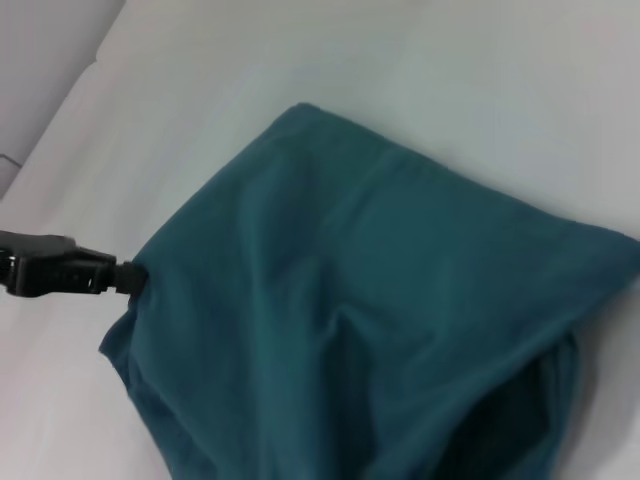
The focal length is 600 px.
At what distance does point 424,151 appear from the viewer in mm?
381

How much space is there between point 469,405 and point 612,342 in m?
0.067

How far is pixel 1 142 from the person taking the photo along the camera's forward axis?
30.28 inches

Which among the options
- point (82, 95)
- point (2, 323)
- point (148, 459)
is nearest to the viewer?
point (148, 459)

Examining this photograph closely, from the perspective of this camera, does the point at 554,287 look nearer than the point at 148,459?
Yes

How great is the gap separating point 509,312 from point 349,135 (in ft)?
0.600

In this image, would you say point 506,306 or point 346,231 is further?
point 346,231

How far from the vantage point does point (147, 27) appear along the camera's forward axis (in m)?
0.763

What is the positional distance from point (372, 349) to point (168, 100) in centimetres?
42.7

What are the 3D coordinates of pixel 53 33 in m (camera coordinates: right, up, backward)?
(-0.355, 0.271, -0.796)

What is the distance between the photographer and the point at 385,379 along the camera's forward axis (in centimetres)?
29.6

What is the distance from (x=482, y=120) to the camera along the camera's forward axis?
365 millimetres

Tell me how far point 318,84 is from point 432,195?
183mm

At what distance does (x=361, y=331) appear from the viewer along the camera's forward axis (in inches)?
12.43

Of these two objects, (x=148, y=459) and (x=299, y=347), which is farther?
(x=148, y=459)

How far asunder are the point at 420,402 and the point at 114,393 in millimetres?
267

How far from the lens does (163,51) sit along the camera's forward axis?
70.2cm

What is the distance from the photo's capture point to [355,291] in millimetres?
335

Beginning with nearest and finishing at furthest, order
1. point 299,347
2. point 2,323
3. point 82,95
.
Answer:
point 299,347
point 2,323
point 82,95

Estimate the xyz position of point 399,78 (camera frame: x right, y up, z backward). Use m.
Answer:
(0.051, 0.115, -0.428)

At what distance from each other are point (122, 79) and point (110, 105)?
0.039 m

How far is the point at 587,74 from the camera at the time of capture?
337mm

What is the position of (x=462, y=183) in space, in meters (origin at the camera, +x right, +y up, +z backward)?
(0.076, 0.033, -0.340)
